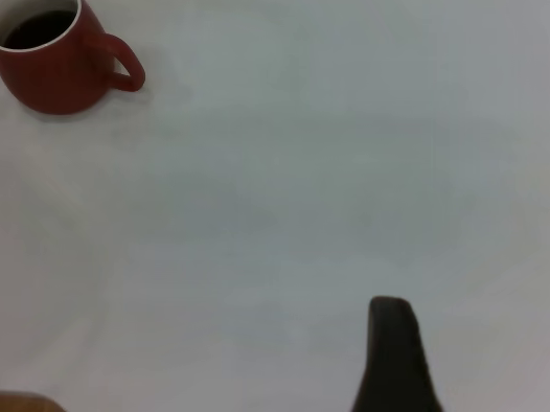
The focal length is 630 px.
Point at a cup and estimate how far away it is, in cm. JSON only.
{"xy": [53, 66], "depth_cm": 51.4}
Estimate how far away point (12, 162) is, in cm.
54.7
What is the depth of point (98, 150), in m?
0.551
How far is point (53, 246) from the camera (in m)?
0.508
